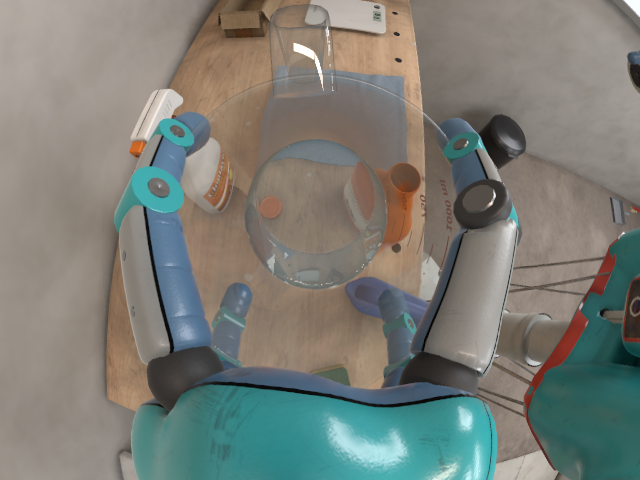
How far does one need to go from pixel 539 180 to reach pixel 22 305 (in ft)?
7.96

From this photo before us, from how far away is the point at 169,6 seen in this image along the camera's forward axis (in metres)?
0.43

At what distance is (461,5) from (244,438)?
126.9cm

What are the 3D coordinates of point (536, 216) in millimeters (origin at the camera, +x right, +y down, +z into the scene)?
(1443, -157, 1457)

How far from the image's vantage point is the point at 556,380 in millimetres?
234

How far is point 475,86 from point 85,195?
1.60 meters

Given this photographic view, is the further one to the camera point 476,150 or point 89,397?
point 89,397

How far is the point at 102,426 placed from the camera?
38.1 centimetres

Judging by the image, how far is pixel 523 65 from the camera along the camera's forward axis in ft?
2.86

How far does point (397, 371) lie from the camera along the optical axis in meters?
0.11

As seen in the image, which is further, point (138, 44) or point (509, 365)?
point (509, 365)

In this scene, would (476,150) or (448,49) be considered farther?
(448,49)

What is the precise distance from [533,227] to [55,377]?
2210mm

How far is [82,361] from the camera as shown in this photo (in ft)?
1.19

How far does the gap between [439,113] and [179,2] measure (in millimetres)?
1441

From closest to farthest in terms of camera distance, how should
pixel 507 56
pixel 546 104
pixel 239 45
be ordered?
pixel 239 45, pixel 507 56, pixel 546 104

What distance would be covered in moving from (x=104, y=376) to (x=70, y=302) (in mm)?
203

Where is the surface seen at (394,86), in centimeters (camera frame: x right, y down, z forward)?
(17.2, -35.4, 55.9)

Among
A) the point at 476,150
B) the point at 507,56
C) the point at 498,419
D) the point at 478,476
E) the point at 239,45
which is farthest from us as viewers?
the point at 498,419

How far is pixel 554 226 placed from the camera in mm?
1451

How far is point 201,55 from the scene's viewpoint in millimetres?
573

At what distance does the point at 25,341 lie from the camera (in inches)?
9.04

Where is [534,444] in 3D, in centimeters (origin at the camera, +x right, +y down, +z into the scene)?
(152.6, 145.5, 116.5)
